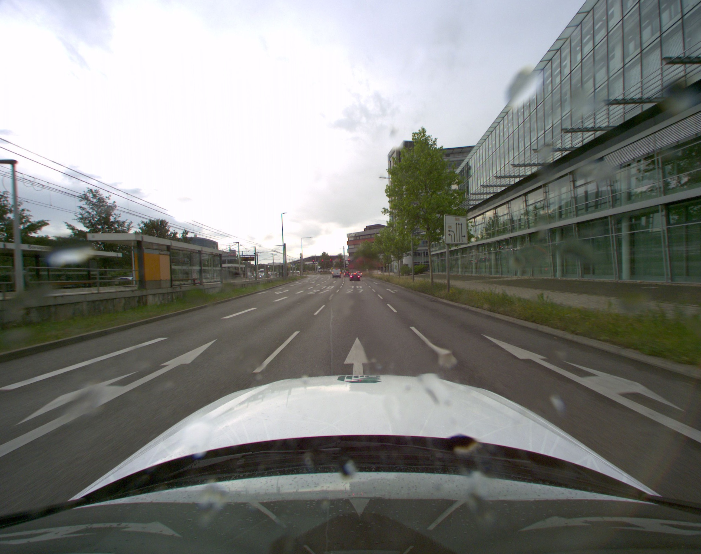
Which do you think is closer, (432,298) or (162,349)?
(162,349)

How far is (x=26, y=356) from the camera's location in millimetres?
5328

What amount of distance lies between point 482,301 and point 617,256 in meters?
11.9

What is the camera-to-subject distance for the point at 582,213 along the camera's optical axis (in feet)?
61.4

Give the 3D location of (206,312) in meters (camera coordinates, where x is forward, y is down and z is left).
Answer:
(11.47, 1.59, 6.50)

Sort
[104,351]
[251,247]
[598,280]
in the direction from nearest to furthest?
[104,351]
[598,280]
[251,247]

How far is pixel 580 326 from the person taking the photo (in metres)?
5.92

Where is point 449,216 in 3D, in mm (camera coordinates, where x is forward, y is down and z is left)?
(15984, -3551, -5718)

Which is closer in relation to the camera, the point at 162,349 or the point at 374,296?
the point at 162,349

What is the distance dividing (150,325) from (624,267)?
949 inches

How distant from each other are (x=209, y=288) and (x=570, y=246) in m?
28.1

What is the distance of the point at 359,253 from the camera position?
241 feet

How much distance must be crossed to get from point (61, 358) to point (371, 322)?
7.06 metres

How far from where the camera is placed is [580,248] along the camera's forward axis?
18400mm

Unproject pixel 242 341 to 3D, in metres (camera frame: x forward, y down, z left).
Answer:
(6.18, 1.53, 2.65)

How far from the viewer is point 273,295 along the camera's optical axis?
19.6 metres

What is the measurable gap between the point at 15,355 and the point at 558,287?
20139mm

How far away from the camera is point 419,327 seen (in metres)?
7.41

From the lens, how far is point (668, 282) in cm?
1322

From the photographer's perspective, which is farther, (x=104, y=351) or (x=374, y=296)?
(x=374, y=296)

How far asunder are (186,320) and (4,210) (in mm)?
36444

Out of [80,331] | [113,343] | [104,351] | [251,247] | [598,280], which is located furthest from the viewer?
[251,247]

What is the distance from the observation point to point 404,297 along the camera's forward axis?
1711cm
